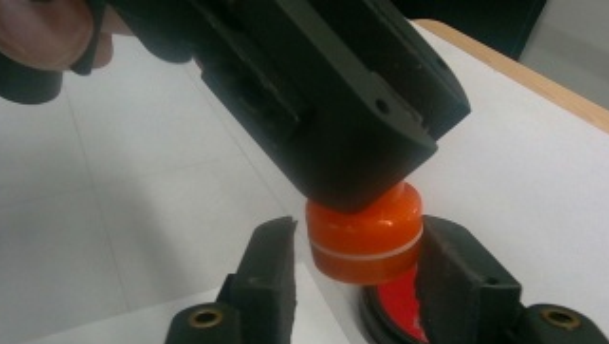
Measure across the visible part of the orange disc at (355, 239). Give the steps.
Actual span ≈ 2.7 cm
Opposite edges: (311, 249), (421, 226)
Apparent span = √((421 − 311)² + (249 − 226)²) = 112 px
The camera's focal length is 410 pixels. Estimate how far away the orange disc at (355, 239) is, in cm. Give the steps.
Depth = focal length × actual span ÷ apparent span = 410 × 2.7 ÷ 112 = 9.9 cm
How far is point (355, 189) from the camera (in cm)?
8.8
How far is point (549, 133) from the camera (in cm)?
33.6
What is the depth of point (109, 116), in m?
0.285
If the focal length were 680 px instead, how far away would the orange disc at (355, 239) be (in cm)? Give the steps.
Depth = focal length × actual span ÷ apparent span = 680 × 2.7 ÷ 112 = 16.4 cm
